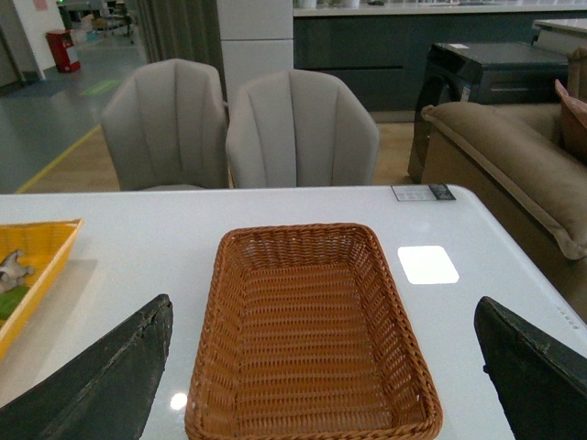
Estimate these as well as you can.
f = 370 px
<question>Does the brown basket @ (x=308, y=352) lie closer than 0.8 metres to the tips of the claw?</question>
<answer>Yes</answer>
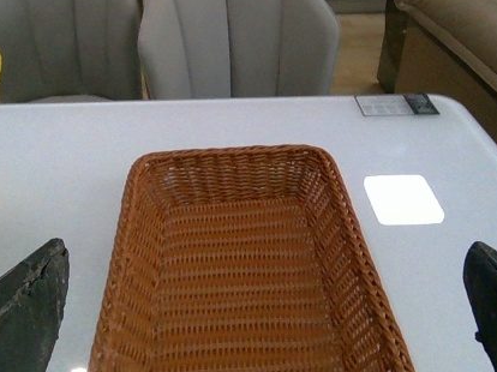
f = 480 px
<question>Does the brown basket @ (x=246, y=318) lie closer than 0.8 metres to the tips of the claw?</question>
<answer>Yes</answer>
